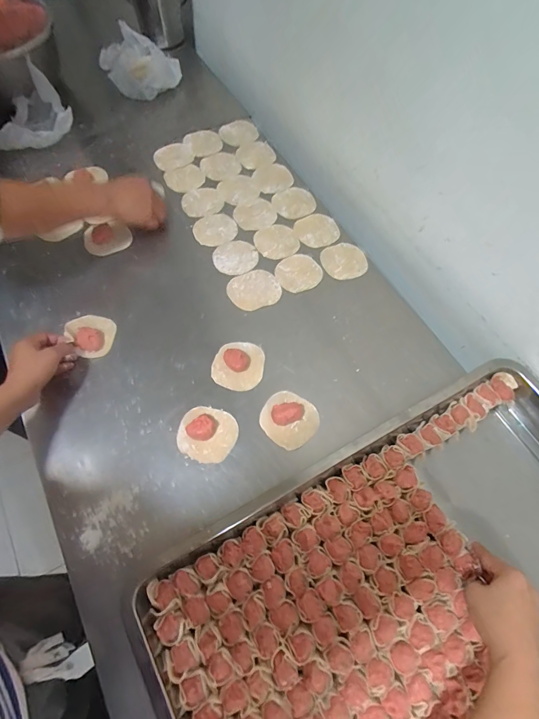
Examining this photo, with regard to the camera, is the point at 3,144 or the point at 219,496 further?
the point at 3,144

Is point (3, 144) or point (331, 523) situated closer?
point (331, 523)

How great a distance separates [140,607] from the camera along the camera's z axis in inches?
16.35

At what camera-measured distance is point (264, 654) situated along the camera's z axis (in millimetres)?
392

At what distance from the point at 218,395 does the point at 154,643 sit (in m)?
0.300

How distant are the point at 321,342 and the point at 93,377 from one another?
0.347 meters

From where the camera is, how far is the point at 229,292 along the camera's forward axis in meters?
0.633

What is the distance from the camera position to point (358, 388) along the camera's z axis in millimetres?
566

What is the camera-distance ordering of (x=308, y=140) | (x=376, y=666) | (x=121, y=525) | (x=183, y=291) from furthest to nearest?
(x=308, y=140), (x=183, y=291), (x=121, y=525), (x=376, y=666)

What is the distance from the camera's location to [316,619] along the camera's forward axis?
15.98 inches

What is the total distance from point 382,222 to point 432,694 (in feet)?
2.133

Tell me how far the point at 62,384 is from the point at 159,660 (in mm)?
398

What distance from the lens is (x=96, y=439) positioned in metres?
0.527

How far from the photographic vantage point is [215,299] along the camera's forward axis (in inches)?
24.69

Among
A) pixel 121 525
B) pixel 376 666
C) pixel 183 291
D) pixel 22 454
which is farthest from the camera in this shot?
pixel 22 454

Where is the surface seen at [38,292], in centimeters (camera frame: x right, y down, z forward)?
(-38.0, -11.0, 63.6)

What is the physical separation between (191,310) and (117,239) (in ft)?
0.673

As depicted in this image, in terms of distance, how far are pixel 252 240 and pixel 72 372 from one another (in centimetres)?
37.2

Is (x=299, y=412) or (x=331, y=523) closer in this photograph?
(x=331, y=523)

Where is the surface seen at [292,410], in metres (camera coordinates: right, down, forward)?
(0.032, 0.071, 0.526)

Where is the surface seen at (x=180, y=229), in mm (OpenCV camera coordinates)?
(-163, -237, 709)

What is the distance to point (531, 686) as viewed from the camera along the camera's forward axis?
29.5cm

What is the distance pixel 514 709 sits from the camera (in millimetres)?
283
